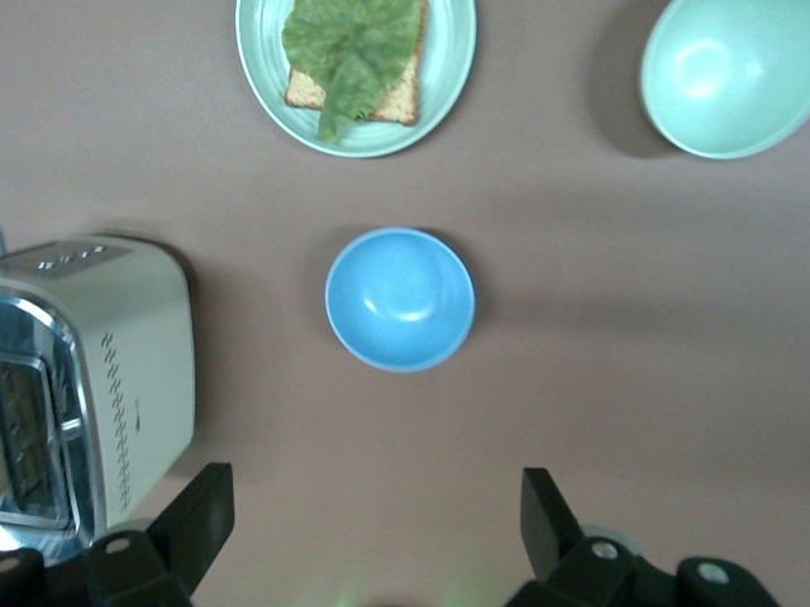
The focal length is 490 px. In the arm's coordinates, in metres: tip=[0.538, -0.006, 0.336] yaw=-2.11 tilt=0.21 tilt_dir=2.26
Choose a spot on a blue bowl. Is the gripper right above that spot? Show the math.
Blue bowl: at (400, 296)
Going straight down, the gripper lands at: (421, 277)
Gap right in the picture: about -0.021 m
Gap up in the picture: about -0.020 m
Picture right, in the arm's axes = (cos(yaw), sin(yaw)) = (cos(-2.11), sin(-2.11)) = (-0.513, -0.858)
Picture up, in the arm's axes = (-sin(yaw), cos(yaw)) = (0.858, -0.513)
Move = gap right * picture right + gap up * picture up = -0.021 * (-0.513, -0.858) + (-0.020) * (0.858, -0.513) = (-0.006, 0.028) m
Goal = tip + move = (0.538, -0.006) + (-0.006, 0.028) = (0.532, 0.022) m
Length of the move = sqrt((-0.006)^2 + 0.028^2) = 0.029 m
Lined up (within 0.02 m)? 0.029 >= 0.02, so no
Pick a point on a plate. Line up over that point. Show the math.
Plate: at (448, 49)
Going straight down, the gripper lands at: (421, 277)
Gap right in the picture: about 0.025 m
Gap up in the picture: about 0.199 m
Picture right, in the arm's axes = (cos(yaw), sin(yaw)) = (cos(-2.11), sin(-2.11)) = (-0.513, -0.858)
Picture up, in the arm's axes = (-sin(yaw), cos(yaw)) = (0.858, -0.513)
Move = gap right * picture right + gap up * picture up = 0.025 * (-0.513, -0.858) + 0.199 * (0.858, -0.513) = (0.158, -0.124) m
Goal = tip + move = (0.538, -0.006) + (0.158, -0.124) = (0.696, -0.130) m
Length of the move = sqrt(0.158^2 + (-0.124)^2) = 0.201 m
Already lined up (within 0.02 m)? 0.201 >= 0.02, so no
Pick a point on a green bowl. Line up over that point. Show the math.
Green bowl: at (727, 62)
Going straight down, the gripper lands at: (421, 277)
Gap right in the picture: about 0.254 m
Gap up in the picture: about 0.182 m
Picture right, in the arm's axes = (cos(yaw), sin(yaw)) = (cos(-2.11), sin(-2.11)) = (-0.513, -0.858)
Picture up, in the arm's axes = (-sin(yaw), cos(yaw)) = (0.858, -0.513)
Move = gap right * picture right + gap up * picture up = 0.254 * (-0.513, -0.858) + 0.182 * (0.858, -0.513) = (0.026, -0.311) m
Goal = tip + move = (0.538, -0.006) + (0.026, -0.311) = (0.564, -0.317) m
Length of the move = sqrt(0.026^2 + (-0.311)^2) = 0.312 m
Already lined up (within 0.02 m)? 0.312 >= 0.02, so no
